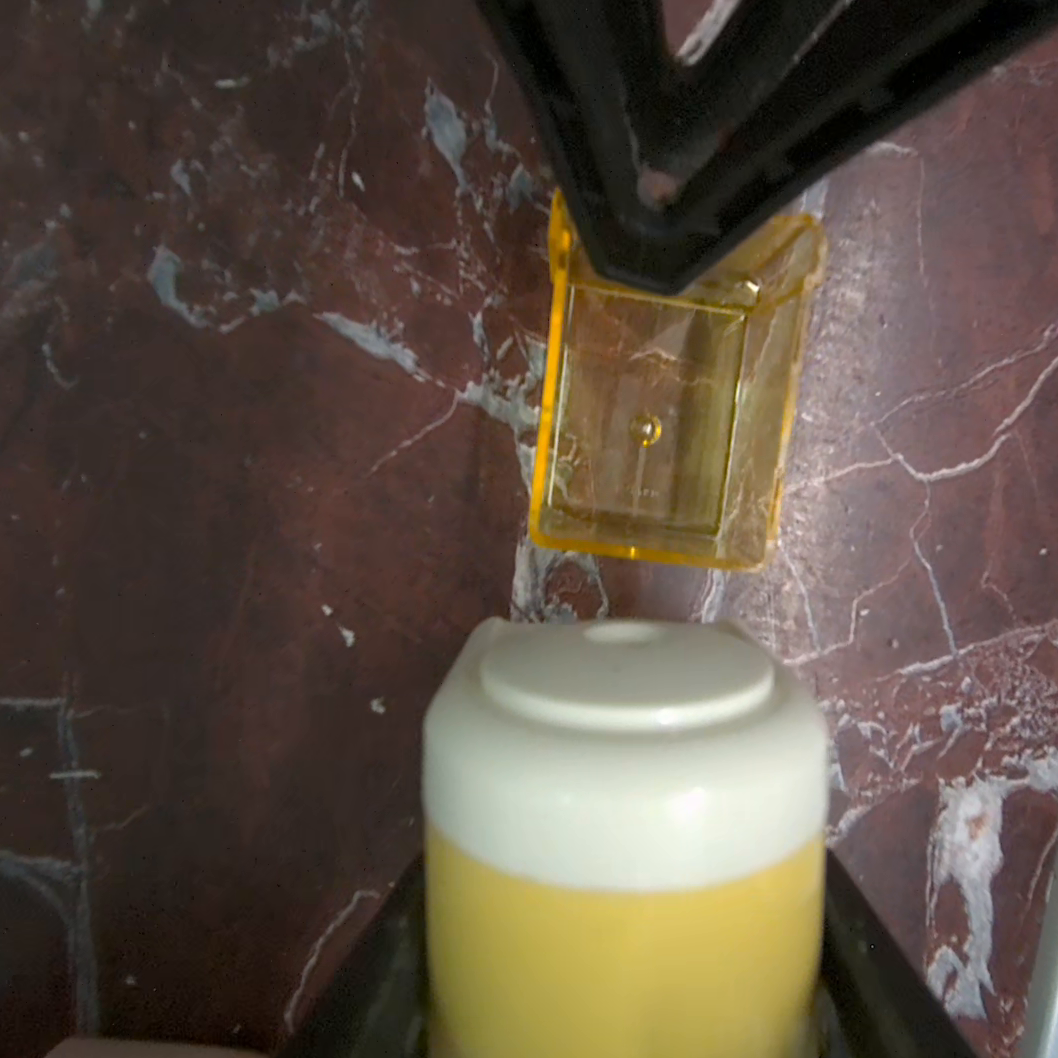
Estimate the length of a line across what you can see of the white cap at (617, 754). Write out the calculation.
Real span ≈ 4.3 cm
Edges: (424, 751), (826, 759)
Span in the image = √((826 - 424)² + (759 - 751)²) = 402 px
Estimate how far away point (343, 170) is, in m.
0.14
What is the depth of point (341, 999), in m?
0.07
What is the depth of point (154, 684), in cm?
13.8
